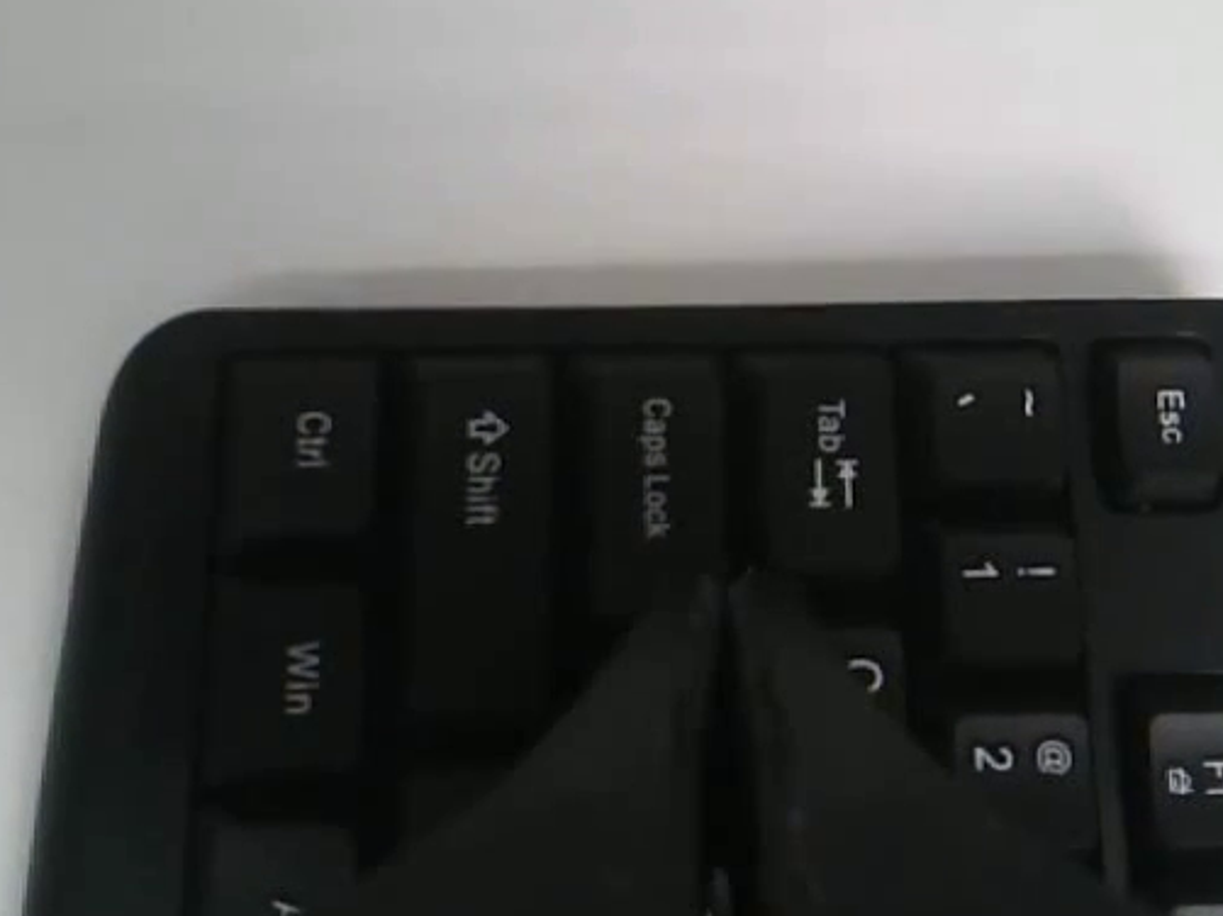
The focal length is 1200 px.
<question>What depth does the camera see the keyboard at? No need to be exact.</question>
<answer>0.13 metres</answer>
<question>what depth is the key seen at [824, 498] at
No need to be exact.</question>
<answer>0.13 metres</answer>
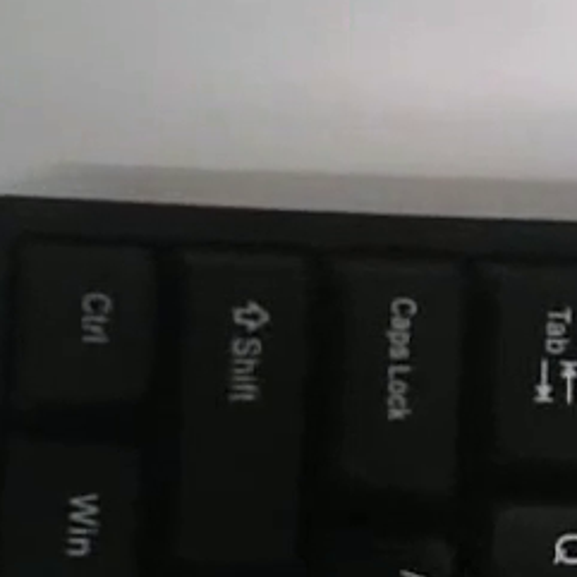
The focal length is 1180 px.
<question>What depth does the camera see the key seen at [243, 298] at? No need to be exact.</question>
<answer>0.15 metres</answer>
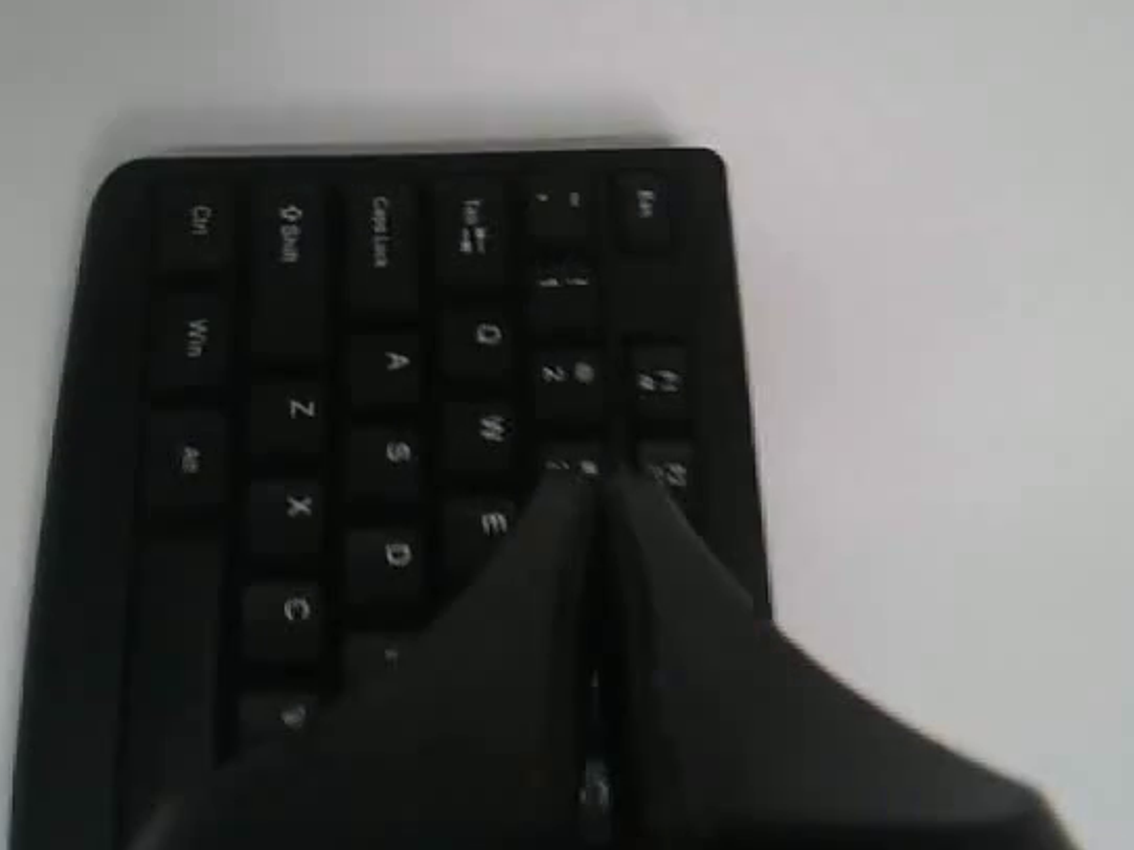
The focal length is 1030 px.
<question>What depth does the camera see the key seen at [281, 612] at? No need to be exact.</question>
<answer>0.20 metres</answer>
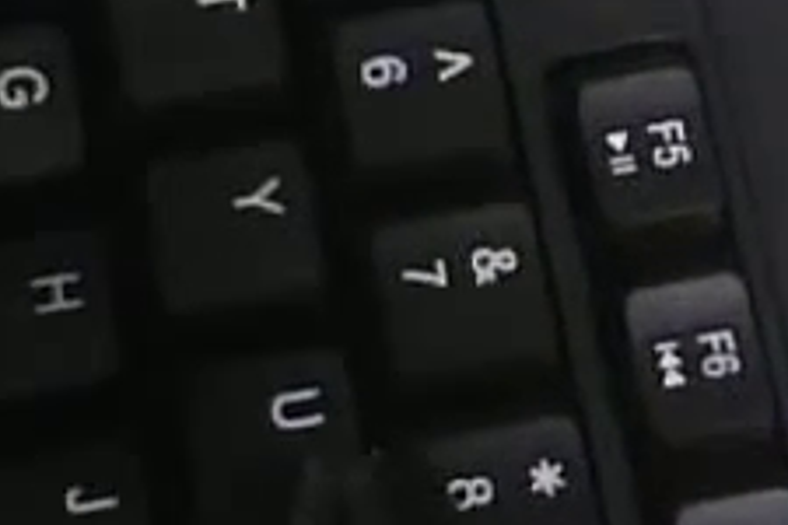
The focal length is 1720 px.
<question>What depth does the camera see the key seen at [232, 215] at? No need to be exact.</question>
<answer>0.15 metres</answer>
